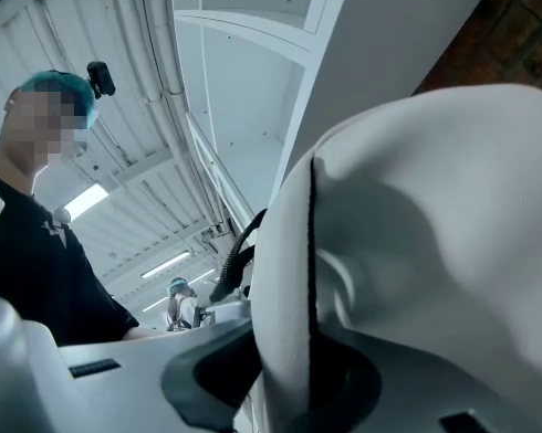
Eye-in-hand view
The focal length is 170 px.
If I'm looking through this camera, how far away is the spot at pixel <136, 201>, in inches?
~81.5 in
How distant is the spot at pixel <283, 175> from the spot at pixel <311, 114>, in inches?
~3.8 in
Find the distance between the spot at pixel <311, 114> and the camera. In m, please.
~0.156 m
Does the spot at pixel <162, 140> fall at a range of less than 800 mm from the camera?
nope
